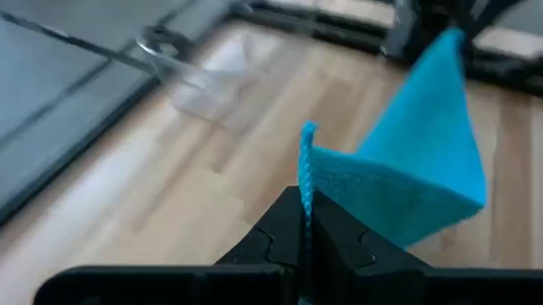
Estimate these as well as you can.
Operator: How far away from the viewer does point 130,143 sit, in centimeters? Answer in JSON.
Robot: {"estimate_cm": 44.6}
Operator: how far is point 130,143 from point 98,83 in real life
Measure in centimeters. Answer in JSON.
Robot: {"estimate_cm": 163.9}
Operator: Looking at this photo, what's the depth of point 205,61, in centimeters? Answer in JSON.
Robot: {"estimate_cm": 55.8}
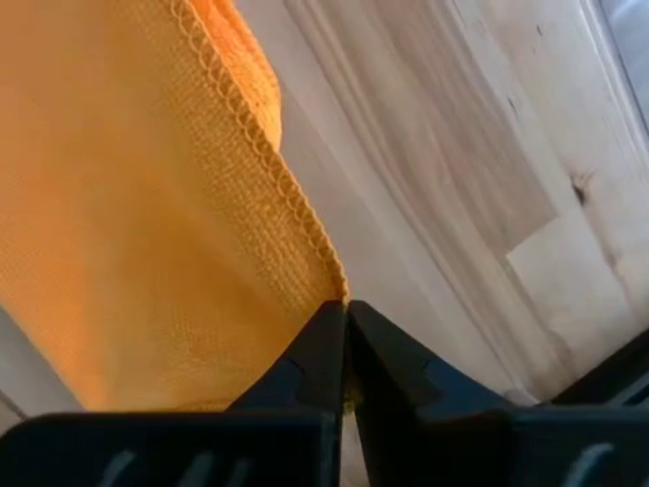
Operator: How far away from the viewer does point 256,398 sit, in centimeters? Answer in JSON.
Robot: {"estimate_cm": 6.0}
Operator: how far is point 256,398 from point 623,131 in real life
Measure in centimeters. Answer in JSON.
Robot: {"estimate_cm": 23.6}
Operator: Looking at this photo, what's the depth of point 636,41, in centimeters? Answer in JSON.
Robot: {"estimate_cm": 21.1}
